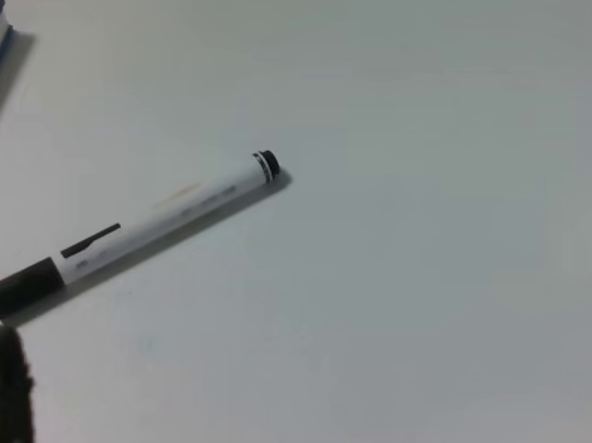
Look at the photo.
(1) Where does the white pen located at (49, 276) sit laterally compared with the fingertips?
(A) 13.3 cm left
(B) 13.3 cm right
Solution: A
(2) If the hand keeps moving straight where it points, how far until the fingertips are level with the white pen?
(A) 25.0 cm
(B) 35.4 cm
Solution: A
